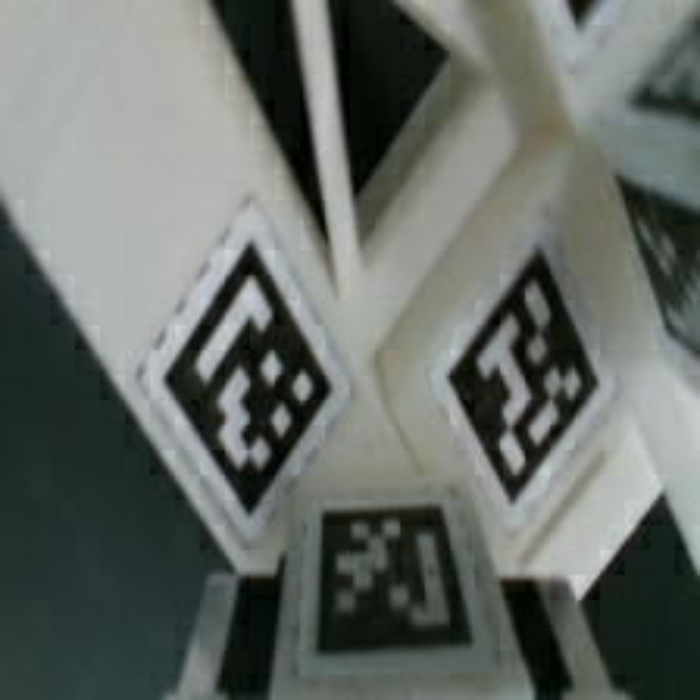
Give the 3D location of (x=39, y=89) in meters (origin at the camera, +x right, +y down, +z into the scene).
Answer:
(-0.044, -0.020, 0.069)

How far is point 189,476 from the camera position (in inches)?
3.20

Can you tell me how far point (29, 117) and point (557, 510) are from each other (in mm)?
166

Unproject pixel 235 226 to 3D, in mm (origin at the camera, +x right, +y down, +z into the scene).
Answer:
(-18, -10, 75)

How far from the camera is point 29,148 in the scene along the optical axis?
70 mm

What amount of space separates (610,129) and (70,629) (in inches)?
8.34

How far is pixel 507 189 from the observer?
0.272 feet

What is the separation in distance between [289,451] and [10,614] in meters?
0.173

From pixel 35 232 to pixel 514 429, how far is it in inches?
3.04

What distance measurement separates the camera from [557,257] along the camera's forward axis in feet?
0.263

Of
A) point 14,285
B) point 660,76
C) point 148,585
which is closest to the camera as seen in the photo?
point 660,76

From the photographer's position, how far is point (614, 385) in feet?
0.279

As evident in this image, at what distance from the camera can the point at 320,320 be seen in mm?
79

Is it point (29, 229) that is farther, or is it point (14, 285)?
point (14, 285)

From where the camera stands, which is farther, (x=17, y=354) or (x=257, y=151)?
(x=17, y=354)

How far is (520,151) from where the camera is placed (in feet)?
0.274

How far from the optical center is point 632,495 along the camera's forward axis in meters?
0.171

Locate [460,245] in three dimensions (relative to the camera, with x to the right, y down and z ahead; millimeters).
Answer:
(18, -10, 85)

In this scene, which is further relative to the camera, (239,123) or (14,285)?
(14,285)

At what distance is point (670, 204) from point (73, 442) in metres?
0.189

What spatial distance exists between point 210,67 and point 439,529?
0.167 ft

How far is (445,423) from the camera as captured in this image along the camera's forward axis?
0.084 metres

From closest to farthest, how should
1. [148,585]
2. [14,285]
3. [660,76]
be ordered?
[660,76] < [14,285] < [148,585]
